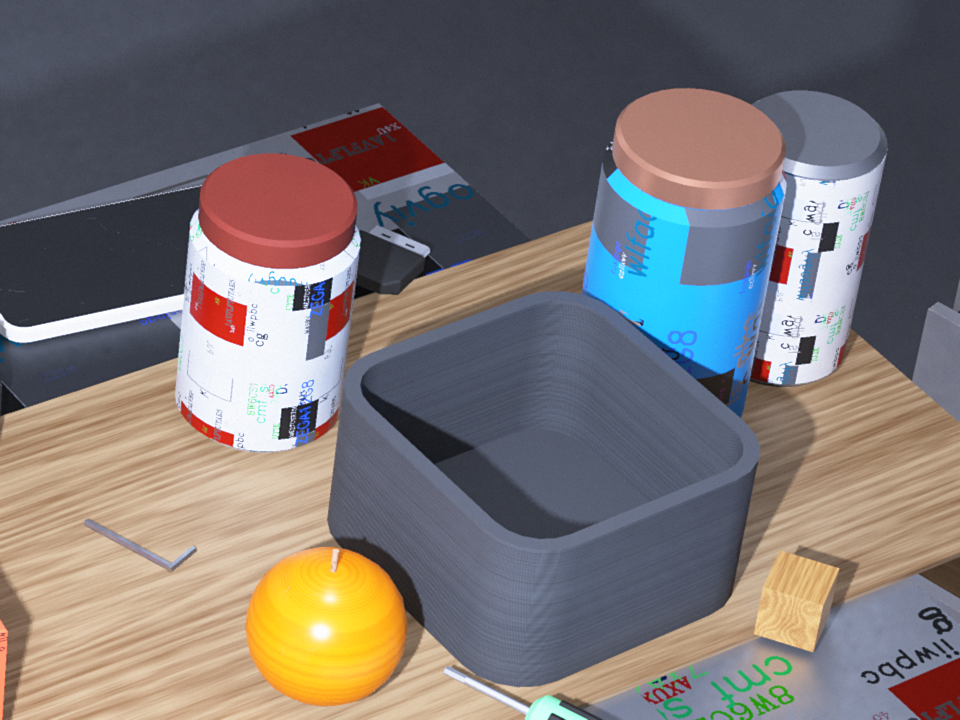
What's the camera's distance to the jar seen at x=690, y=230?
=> 1.83 meters.
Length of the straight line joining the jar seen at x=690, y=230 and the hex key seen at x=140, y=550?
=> 0.27 meters.
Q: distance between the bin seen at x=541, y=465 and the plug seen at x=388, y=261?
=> 0.15 meters.
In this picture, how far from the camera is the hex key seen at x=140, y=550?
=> 1.81 meters.
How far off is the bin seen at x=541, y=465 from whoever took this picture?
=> 1.88 meters.
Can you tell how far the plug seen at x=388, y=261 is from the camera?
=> 1.98 meters.
